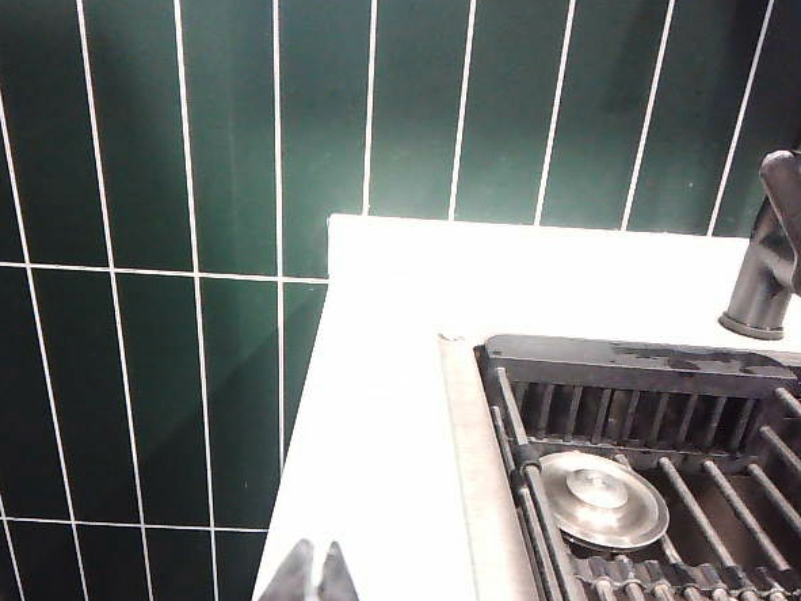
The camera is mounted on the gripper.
After a horizontal flip of this frame, like a selfie preview, where would the dark drying rack at (666, 544) appear: right or left? Answer in JSON.
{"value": "left"}
The round metal drain cover at (601, 494) would linger in the frame longest under a pan in which direction, right or left? Answer in JSON.
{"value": "right"}
Should a planner that only sees the left half of the picture be able to grasp the round metal drain cover at (601, 494)? Answer in JSON.
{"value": "no"}
